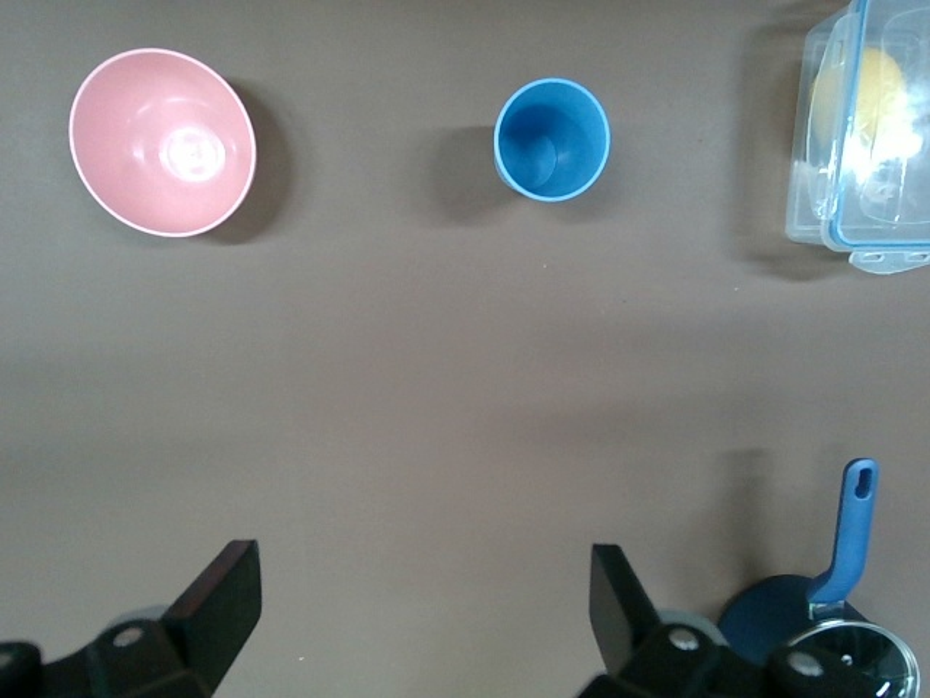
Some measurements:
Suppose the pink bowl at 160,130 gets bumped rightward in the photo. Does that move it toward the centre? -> Yes
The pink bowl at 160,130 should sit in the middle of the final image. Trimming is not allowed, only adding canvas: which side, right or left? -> Left
